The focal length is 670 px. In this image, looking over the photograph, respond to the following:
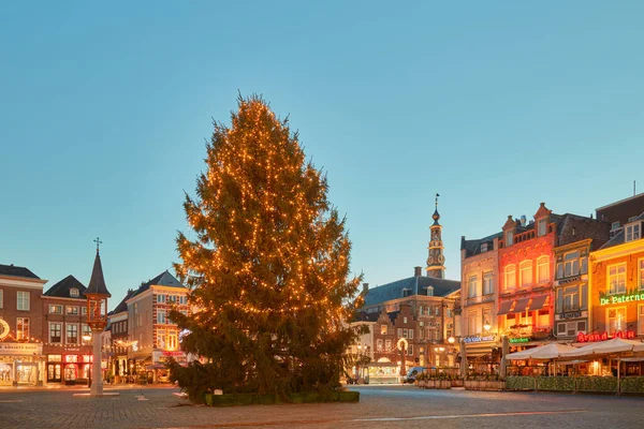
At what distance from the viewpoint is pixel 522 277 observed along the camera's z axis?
5419cm

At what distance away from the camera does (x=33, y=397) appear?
36.5 meters

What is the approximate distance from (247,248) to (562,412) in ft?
40.5

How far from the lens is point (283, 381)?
24.6 meters

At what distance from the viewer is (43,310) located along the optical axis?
67375 millimetres

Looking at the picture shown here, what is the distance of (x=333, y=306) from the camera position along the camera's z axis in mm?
25688

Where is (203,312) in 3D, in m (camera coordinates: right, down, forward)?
(-4.43, 3.67, 25.11)

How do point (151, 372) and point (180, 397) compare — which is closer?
point (180, 397)

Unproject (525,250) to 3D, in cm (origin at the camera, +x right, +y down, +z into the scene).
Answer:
(1626, 288, 5375)

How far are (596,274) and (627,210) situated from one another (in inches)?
272

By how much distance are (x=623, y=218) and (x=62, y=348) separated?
177 feet

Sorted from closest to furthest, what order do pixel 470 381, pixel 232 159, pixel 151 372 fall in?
1. pixel 232 159
2. pixel 470 381
3. pixel 151 372

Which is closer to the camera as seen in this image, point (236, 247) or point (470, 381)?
point (236, 247)

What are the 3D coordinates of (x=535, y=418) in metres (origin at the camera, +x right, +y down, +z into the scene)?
(5.89, 5.66, 18.59)

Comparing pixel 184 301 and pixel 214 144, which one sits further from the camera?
pixel 184 301

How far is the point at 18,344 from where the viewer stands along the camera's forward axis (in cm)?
6341

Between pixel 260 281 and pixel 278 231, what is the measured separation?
2.12 metres

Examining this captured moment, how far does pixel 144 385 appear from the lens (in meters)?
62.2

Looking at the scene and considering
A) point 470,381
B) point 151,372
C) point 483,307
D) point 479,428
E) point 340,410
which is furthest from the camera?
point 151,372

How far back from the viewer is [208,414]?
68.0 ft

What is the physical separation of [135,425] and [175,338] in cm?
5828

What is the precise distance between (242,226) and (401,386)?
3594 cm

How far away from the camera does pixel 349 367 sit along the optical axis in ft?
86.6
